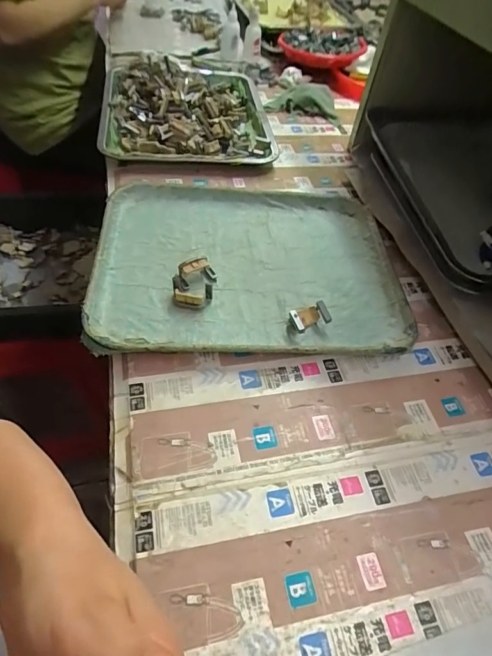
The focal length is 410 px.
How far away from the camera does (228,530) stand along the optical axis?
1.030 ft

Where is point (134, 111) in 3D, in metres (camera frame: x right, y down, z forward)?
(-0.172, -0.335, 0.639)

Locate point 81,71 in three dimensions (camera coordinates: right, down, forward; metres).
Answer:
(-0.367, -0.574, 0.923)

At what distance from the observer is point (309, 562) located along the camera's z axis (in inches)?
12.08

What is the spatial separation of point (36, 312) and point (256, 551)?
1.580 ft

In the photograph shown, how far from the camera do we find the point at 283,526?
321 millimetres

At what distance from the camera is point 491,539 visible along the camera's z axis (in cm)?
33.0

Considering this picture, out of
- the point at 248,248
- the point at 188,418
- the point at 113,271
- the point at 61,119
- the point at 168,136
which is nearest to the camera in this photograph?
the point at 188,418

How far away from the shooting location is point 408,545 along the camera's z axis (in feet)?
1.055

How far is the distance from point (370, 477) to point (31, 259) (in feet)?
2.357

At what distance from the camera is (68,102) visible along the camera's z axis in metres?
0.945

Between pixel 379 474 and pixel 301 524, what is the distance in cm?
8.2

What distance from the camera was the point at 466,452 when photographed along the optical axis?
374 mm

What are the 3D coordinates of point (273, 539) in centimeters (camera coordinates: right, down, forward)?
(2.1, 16.1, 31.4)

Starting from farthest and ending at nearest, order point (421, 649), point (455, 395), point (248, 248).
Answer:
point (248, 248)
point (455, 395)
point (421, 649)

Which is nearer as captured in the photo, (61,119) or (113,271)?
(113,271)

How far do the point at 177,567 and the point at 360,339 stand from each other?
0.272 m

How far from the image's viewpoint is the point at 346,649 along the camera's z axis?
277 millimetres

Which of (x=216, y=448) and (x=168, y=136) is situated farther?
(x=168, y=136)

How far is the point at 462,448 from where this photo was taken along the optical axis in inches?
14.84

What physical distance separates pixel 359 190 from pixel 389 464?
0.394 metres

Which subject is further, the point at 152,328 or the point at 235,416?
the point at 152,328

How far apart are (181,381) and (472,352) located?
0.307 metres
